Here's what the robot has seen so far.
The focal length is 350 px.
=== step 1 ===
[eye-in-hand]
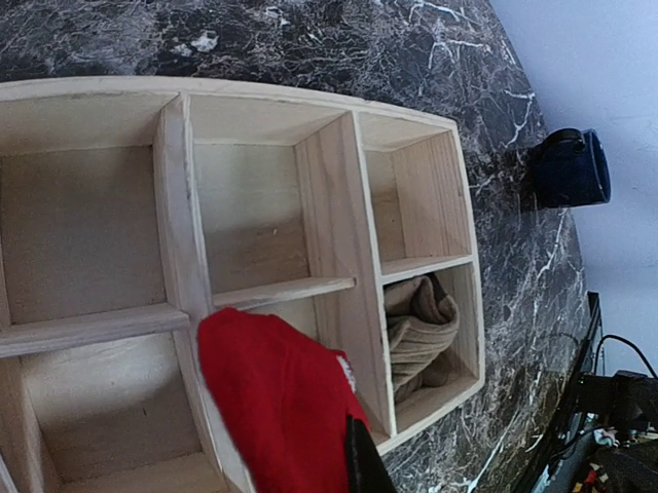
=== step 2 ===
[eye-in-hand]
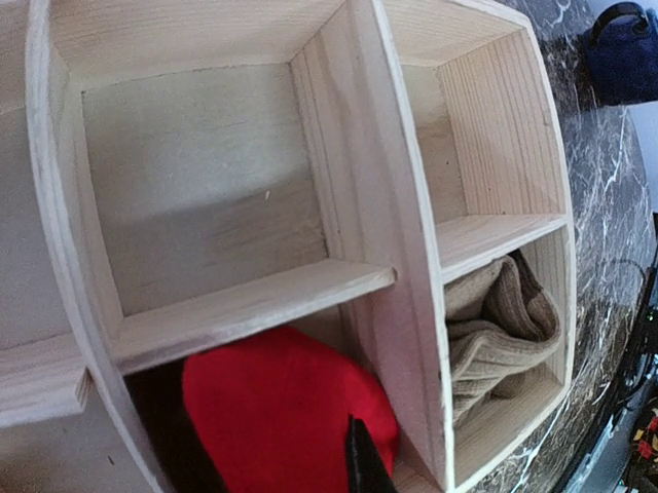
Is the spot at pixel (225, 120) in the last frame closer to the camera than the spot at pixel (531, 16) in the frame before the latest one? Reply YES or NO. YES.
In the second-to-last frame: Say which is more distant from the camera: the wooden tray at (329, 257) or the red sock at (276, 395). wooden tray
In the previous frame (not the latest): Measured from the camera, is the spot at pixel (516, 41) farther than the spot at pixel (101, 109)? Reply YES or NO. YES.
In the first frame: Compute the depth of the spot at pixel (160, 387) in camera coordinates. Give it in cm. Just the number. 13.8
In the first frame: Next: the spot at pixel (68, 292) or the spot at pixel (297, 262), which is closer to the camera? spot at pixel (68, 292)
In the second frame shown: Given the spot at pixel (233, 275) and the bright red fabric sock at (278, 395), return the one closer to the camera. bright red fabric sock at (278, 395)
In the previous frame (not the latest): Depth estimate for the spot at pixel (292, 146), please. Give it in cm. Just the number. 18.3
